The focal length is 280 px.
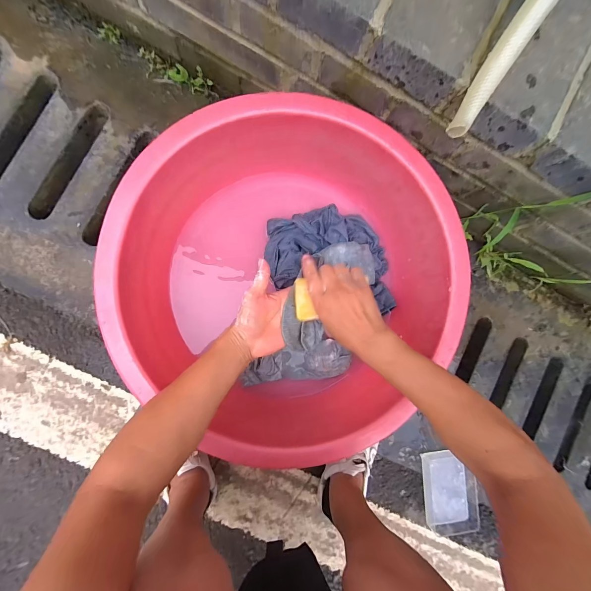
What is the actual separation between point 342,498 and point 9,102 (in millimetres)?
903

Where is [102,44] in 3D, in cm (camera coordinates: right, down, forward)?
(-36.1, -47.0, 52.7)

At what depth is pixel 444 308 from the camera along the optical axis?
45.7cm

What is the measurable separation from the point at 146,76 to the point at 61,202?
0.941 feet

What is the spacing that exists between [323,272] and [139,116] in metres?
0.48

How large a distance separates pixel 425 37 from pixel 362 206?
0.26m

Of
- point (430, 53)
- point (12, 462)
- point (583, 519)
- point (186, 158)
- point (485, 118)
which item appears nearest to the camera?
point (583, 519)

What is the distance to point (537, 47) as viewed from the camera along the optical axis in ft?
1.08

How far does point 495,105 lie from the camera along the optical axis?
1.081ft

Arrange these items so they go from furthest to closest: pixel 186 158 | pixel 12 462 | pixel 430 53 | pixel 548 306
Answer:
pixel 548 306, pixel 12 462, pixel 186 158, pixel 430 53

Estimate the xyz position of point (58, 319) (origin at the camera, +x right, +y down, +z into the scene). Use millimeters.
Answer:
(-427, 43, 508)

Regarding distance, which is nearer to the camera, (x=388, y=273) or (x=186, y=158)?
(x=186, y=158)

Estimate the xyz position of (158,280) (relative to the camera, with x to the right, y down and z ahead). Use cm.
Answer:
(-22.7, -2.5, 46.8)

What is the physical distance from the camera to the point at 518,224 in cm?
50.2

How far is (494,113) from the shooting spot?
0.34 m

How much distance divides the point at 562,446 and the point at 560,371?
0.17m

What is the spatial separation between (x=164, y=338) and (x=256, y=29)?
464 mm

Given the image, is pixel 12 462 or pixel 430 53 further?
pixel 12 462

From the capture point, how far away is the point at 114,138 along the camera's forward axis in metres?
0.53

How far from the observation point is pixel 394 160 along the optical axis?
0.44m

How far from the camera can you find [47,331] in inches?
19.91

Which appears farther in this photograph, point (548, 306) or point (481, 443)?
point (548, 306)

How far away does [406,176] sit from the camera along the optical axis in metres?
0.45
